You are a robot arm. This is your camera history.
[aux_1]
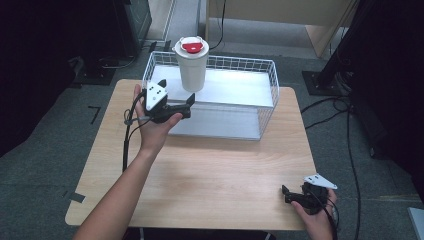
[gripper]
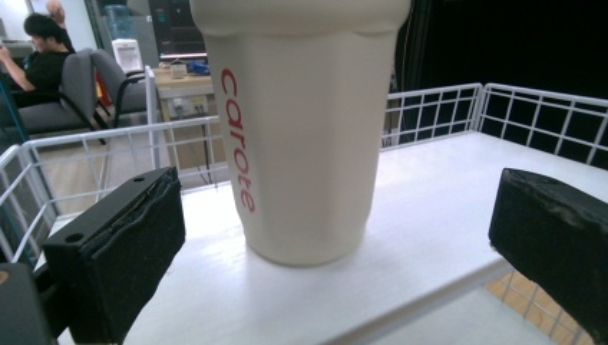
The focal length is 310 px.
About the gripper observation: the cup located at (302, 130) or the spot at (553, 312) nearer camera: the cup located at (302, 130)
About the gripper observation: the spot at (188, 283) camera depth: 0.152 metres
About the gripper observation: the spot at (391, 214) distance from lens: 0.202 metres
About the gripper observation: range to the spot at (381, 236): 0.182 metres
